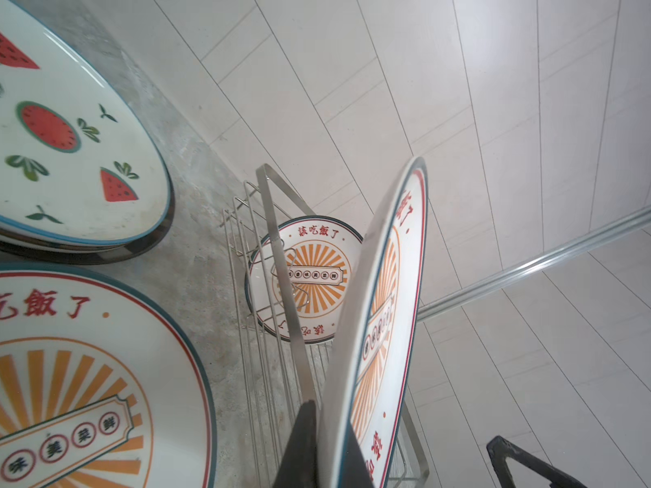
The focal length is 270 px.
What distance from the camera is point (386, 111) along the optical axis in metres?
0.555

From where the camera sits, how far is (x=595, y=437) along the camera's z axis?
0.614 m

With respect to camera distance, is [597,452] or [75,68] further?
[597,452]

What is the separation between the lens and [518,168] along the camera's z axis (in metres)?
0.678

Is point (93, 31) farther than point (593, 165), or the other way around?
point (593, 165)

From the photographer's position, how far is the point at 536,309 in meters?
0.820

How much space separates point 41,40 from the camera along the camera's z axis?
238 millimetres

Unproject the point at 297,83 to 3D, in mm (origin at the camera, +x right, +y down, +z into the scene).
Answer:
(-52, -267, 504)

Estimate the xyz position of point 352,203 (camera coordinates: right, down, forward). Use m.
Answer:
(0.062, -0.090, 0.676)

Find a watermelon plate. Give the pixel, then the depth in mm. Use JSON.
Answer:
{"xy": [45, 126], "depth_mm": 209}

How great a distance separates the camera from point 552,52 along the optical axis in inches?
20.93

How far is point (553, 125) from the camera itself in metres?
0.621

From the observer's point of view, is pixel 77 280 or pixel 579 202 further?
pixel 579 202

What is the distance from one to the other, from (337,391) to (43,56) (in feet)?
1.163

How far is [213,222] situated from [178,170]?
8.2 centimetres

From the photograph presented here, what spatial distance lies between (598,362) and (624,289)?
0.207 meters

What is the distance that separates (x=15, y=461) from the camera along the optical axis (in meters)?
0.123

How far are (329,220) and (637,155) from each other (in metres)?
0.817
